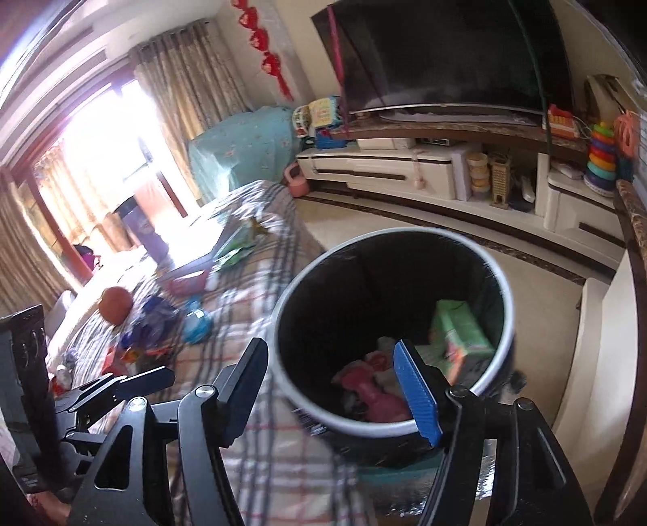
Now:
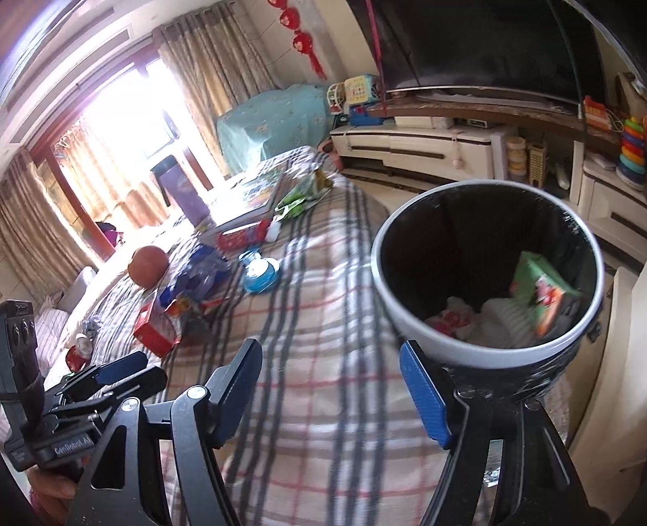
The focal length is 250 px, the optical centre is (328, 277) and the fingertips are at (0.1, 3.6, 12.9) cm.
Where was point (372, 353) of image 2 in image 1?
[265, 407]
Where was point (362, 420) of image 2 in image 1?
[256, 459]
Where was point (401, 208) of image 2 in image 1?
[311, 265]
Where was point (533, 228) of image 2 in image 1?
[456, 274]
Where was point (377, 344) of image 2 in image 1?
[270, 400]
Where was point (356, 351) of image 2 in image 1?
[255, 404]
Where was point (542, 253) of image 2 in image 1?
[465, 299]
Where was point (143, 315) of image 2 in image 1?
[109, 356]
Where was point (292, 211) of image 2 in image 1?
[229, 260]
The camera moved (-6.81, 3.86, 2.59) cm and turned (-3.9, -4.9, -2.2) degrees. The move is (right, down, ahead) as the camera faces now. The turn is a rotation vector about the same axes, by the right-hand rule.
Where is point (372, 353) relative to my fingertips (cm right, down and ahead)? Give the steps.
Same point in image 1: (265, 407)
Lens distortion: too large to triangulate
Estimated depth ~ 16.0 cm
Right of the camera ~ 2.9 cm
Down from the camera ~ 5.0 cm
From the fingertips = (right, down, depth) - fingertips = (2.9, 5.0, 16.0) - (0.1, 3.6, 12.9) = (2.8, 1.4, 3.1) cm
Between the fingers? no
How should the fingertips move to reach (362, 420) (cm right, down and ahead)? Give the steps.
Same point in image 1: (256, 459)
Lens distortion: too large to triangulate
Estimated depth ~ 13.6 cm
Right of the camera ~ 2.1 cm
Down from the camera ~ 8.9 cm
From the fingertips = (right, down, depth) - fingertips = (2.1, 8.9, 13.6) - (0.1, 3.6, 12.9) = (2.0, 5.3, 0.7) cm
Between the fingers? no
